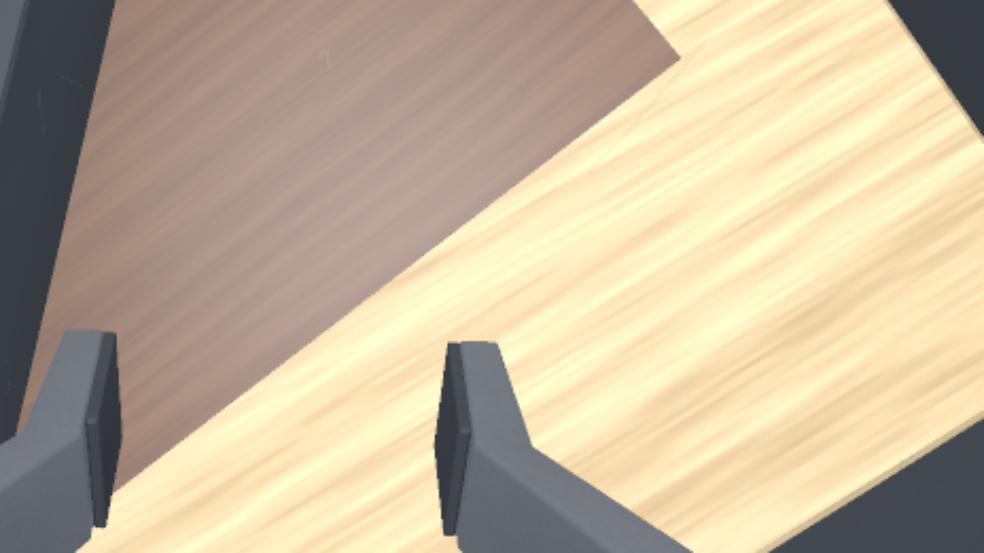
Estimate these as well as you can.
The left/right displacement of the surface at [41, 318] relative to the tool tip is 6 cm left.
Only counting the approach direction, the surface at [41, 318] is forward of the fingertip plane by 9 cm.
